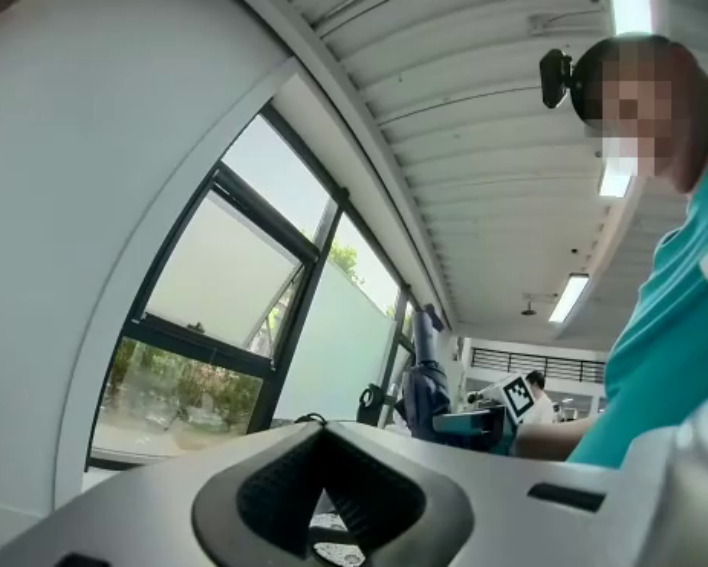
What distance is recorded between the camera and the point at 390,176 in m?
1.80

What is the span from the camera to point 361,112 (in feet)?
4.68

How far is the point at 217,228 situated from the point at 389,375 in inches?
92.50

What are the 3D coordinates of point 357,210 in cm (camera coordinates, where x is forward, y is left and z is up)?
(209.4, -3.4, 66.9)

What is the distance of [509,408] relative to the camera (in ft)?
0.90

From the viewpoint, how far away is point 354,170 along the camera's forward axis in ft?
5.56

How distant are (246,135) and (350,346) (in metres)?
1.82

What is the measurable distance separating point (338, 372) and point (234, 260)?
1269 mm

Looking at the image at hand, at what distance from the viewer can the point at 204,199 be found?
105.4 centimetres

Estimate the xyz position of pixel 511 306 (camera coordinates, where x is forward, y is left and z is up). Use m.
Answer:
(3.335, -2.474, -0.300)

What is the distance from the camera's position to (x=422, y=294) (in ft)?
10.62

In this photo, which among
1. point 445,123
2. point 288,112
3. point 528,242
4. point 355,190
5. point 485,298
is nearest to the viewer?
point 288,112

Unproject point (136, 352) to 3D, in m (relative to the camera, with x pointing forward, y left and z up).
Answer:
(0.709, 0.931, -0.275)

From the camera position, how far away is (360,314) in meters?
2.18

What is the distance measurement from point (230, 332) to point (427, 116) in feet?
6.42

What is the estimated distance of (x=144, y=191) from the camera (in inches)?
21.06

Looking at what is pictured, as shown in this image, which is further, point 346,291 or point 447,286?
point 447,286

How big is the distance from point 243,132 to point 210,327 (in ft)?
3.90

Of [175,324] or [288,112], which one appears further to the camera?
[288,112]

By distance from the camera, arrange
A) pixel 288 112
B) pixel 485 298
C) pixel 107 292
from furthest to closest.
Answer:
1. pixel 485 298
2. pixel 288 112
3. pixel 107 292

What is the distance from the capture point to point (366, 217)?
7.063 feet

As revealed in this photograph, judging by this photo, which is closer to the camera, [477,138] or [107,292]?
[107,292]

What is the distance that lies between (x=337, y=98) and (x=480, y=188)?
1.36 metres
